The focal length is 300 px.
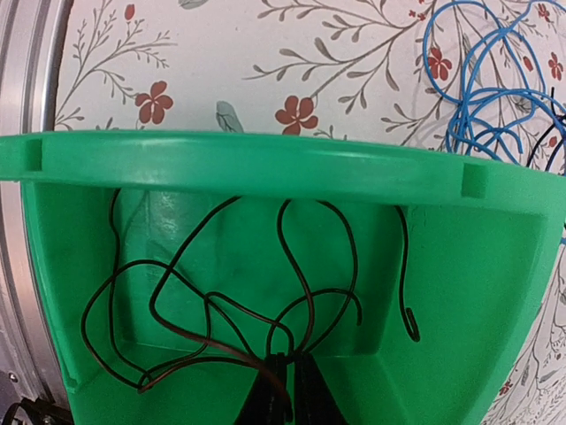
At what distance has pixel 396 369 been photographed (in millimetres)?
123

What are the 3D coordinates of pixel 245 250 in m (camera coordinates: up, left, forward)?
(-0.018, 0.017, 0.131)

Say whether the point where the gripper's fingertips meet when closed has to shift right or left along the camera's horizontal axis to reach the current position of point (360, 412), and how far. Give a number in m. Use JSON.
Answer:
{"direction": "right", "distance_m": 0.032}

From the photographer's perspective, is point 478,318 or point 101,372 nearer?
point 478,318

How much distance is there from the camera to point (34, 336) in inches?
5.66

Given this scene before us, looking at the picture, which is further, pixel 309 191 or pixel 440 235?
pixel 440 235

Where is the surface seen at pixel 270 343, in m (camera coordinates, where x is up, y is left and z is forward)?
(-0.067, 0.007, 0.142)

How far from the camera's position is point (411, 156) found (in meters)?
0.05

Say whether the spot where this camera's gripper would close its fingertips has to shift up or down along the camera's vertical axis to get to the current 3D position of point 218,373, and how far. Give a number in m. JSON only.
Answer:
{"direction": "down", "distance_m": 0.026}

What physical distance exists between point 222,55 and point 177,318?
12.5cm

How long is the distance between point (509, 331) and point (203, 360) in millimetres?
131

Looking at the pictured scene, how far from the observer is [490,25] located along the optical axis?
0.370ft

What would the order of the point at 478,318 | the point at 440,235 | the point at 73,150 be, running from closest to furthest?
the point at 73,150
the point at 478,318
the point at 440,235

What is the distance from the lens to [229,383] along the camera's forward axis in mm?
123

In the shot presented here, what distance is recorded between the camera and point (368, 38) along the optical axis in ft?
0.38

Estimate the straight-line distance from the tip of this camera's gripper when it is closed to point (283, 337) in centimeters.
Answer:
5.0

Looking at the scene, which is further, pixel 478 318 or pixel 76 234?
pixel 76 234

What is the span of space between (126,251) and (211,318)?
2.07 inches

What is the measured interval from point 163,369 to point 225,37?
157mm

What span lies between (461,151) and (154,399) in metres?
0.18

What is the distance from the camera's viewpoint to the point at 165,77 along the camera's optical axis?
4.55 inches

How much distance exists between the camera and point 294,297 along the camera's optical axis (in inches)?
5.42

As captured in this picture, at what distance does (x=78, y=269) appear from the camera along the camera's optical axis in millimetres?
104

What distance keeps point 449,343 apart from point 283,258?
0.256 feet

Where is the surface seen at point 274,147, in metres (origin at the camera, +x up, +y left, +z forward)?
(0.010, 0.002, 0.048)

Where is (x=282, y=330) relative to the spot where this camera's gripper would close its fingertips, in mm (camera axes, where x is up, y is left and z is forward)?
(-7, 2, 48)

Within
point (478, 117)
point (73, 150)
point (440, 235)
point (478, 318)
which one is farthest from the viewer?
point (478, 117)
